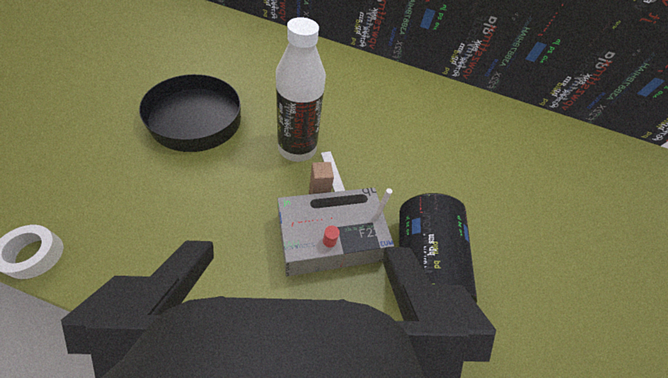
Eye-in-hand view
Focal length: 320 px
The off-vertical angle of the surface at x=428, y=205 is 62 deg.
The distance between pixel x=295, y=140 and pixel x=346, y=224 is 13.0 centimeters.
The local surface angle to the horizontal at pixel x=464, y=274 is 23 deg.
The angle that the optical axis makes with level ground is 55 deg.
